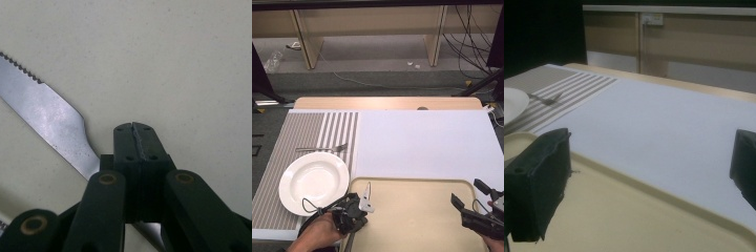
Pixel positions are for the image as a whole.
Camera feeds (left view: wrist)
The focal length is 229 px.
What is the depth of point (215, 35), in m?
0.119
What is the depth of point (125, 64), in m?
0.119
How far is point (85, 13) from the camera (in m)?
0.122
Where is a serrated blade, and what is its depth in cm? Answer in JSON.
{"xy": [22, 94], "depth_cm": 11.8}
